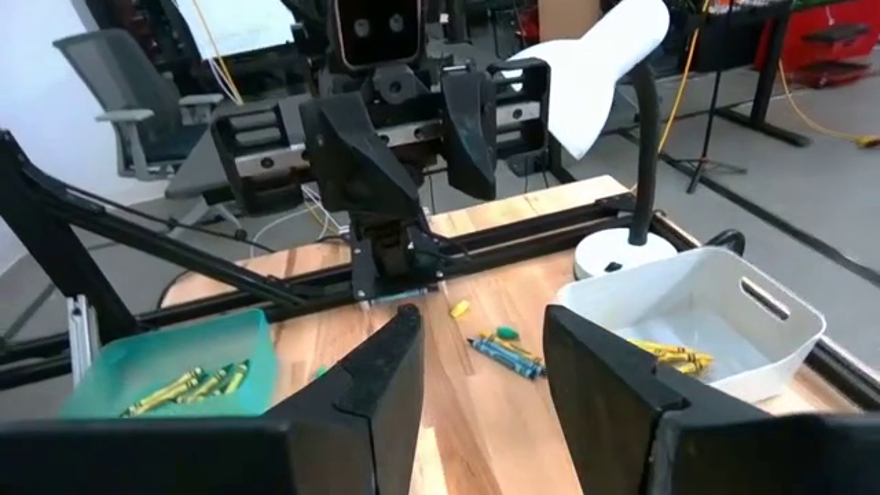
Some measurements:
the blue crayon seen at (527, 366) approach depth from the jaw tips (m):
0.296
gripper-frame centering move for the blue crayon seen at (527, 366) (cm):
right 7.1, down 22.4
